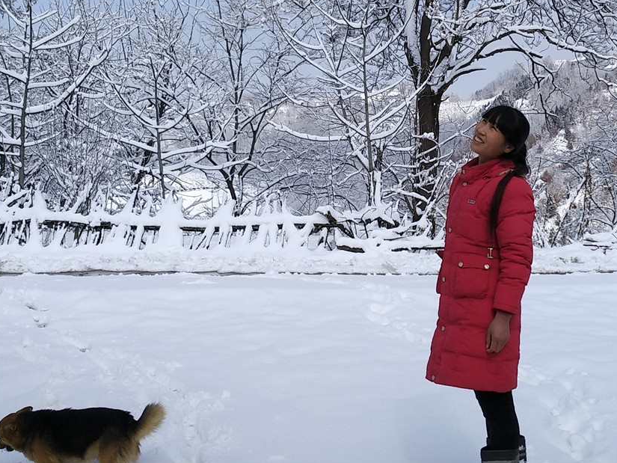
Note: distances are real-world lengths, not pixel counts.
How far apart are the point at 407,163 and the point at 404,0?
11.9ft

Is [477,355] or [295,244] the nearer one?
[477,355]

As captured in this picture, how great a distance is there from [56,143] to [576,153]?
14.0 metres

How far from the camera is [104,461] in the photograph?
3472 millimetres

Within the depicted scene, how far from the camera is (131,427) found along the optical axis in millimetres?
3515

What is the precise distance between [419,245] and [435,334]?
7.48 meters

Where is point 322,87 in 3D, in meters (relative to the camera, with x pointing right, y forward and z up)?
(0.34, 17.10, 3.45)

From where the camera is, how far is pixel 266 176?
2150 cm

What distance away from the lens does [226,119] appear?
20157 mm

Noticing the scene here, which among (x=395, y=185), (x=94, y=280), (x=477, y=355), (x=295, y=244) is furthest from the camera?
(x=395, y=185)

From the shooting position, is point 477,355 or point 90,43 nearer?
point 477,355

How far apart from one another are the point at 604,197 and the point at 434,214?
15743 millimetres

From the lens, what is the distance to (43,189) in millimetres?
18689

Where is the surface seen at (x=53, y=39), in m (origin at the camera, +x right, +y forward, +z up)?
(-5.41, 16.32, 4.20)

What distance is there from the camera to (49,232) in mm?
11472

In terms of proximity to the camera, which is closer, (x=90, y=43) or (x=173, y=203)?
(x=173, y=203)

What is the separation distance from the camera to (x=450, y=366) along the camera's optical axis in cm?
305

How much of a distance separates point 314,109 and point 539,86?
5.96 metres

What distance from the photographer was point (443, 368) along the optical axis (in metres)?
3.08

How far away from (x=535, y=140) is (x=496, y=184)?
16.1 metres

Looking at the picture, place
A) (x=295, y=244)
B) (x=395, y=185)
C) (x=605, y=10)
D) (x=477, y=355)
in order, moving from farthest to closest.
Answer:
(x=395, y=185) → (x=605, y=10) → (x=295, y=244) → (x=477, y=355)

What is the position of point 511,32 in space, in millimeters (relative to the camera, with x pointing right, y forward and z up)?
(4165, 14010, 4115)

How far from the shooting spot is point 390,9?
51.0ft
